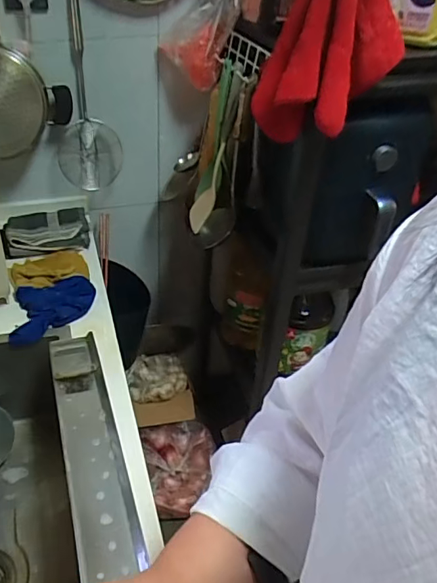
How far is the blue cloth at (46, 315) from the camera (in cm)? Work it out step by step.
Edges: (9, 343), (93, 285)
Real span ≈ 19.9 cm
Span in pixels = √((93 − 9)² + (343 − 285)²) = 102 px
Focal length ≈ 500 px
Depth = focal length × real span ÷ span in pixels = 500 × 19.9 ÷ 102 = 97.5 cm
